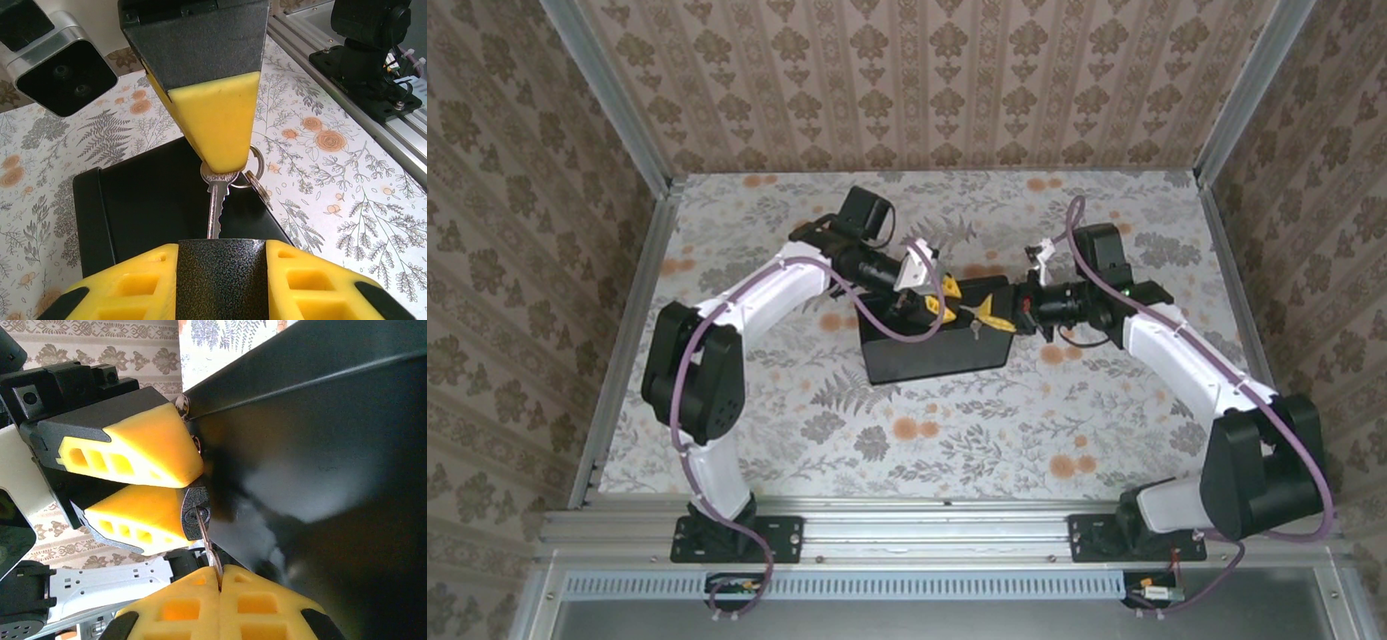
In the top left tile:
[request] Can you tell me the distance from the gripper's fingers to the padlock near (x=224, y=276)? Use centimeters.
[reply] 1.3 cm away.
